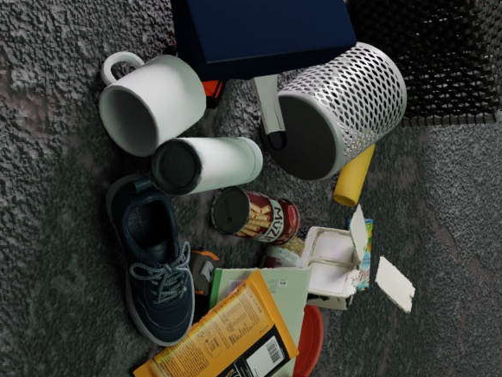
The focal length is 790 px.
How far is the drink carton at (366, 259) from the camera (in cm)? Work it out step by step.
Endpoints: (366, 218), (360, 291)
True size ~ 12.9 cm
Apparent size = sqrt((366 - 360)**2 + (291 - 218)**2) = 73 px
Distance = focal length * true size / apparent size = 790 * 12.9 / 73 = 139.6 cm
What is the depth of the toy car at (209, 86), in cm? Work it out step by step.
Endpoints: (168, 44), (217, 105)
True size ~ 10.1 cm
Apparent size = sqrt((217 - 168)**2 + (105 - 44)**2) = 78 px
Distance = focal length * true size / apparent size = 790 * 10.1 / 78 = 102.3 cm
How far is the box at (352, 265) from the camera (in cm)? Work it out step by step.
Endpoints: (307, 289), (415, 289)
True size ~ 16.4 cm
Apparent size = 415 - 307 = 108 px
Distance = focal length * true size / apparent size = 790 * 16.4 / 108 = 120.0 cm
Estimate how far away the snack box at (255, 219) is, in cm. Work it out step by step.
Endpoints: (211, 205), (298, 228)
True size ~ 12.8 cm
Apparent size = sqrt((298 - 211)**2 + (228 - 205)**2) = 90 px
Distance = focal length * true size / apparent size = 790 * 12.8 / 90 = 112.4 cm
